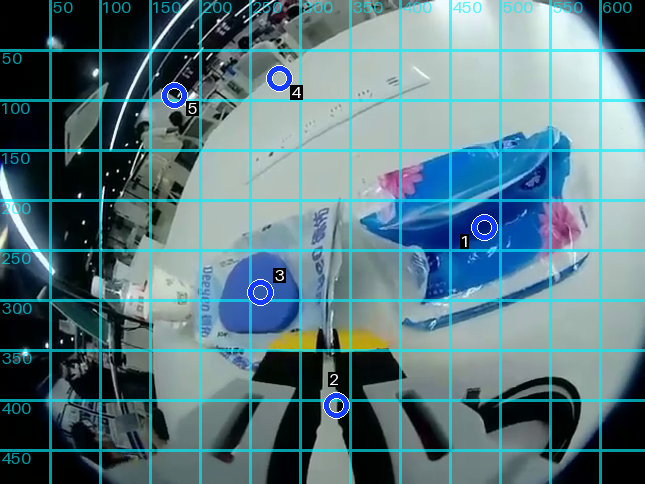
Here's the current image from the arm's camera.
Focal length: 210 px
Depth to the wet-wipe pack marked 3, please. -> 16.9cm
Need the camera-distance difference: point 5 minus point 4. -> 239.4cm
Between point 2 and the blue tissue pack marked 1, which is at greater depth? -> Point 2
